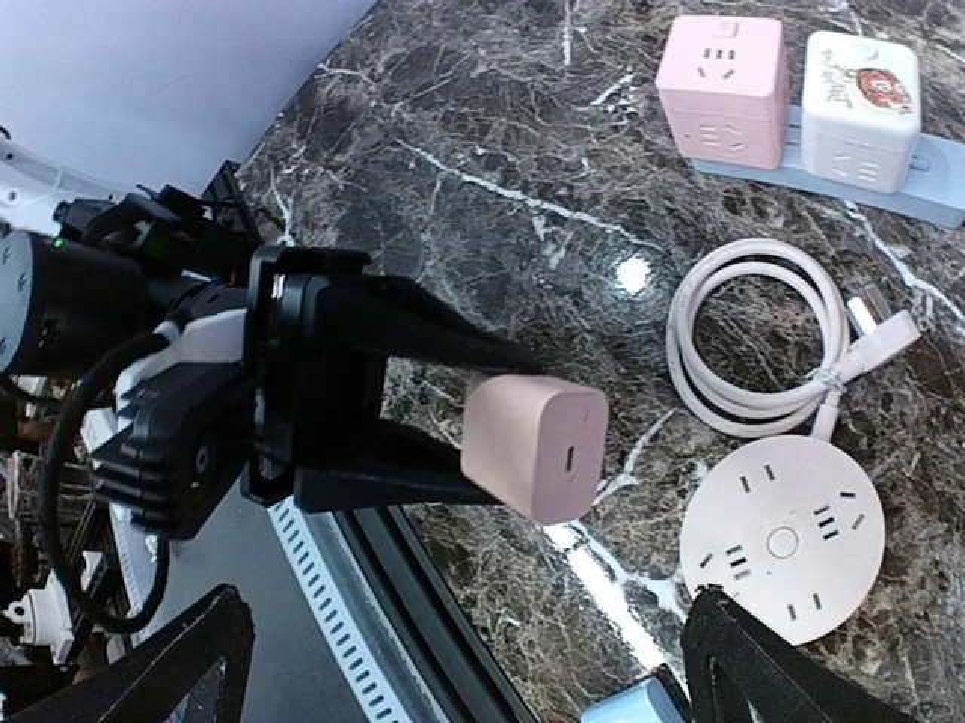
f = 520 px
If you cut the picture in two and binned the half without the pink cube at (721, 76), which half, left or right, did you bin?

Left

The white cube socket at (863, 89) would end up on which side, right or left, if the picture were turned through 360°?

Right

